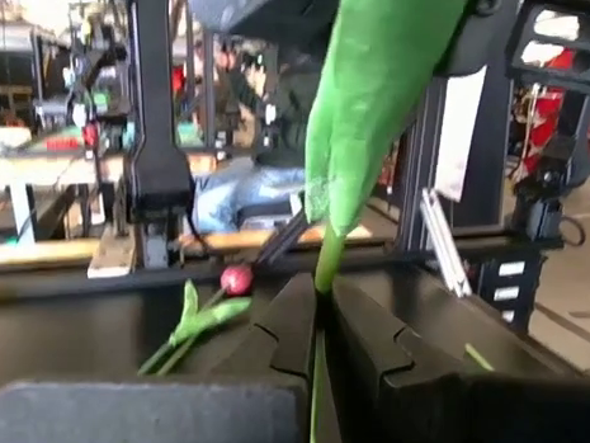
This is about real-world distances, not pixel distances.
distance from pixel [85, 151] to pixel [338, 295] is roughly 1.65 meters
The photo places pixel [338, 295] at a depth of 0.09 meters.
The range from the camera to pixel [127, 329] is 0.41 meters.
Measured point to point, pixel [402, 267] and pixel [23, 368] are 0.46 meters apart.
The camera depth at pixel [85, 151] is 1.51 meters.
